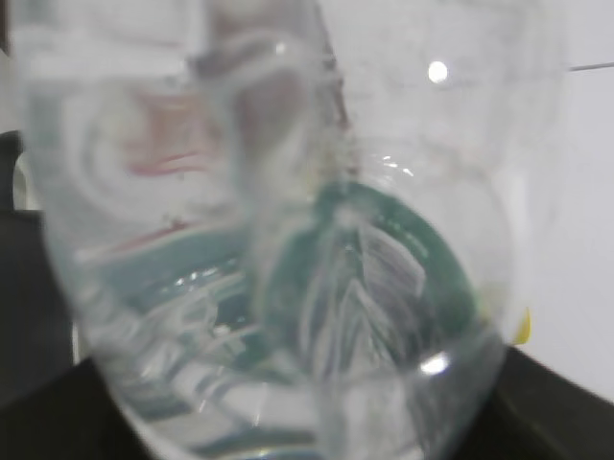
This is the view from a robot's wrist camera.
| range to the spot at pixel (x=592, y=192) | 0.266 metres. |
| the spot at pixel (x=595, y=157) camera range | 0.267 metres. |
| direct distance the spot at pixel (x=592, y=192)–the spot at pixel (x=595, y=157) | 0.020 metres. |
